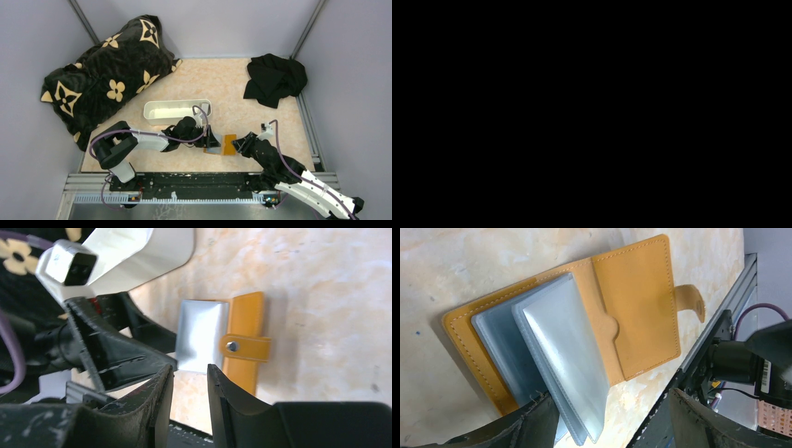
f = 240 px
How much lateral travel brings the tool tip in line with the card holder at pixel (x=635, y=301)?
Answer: 0.6in to the right.
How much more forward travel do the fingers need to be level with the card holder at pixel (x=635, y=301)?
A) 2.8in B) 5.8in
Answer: A
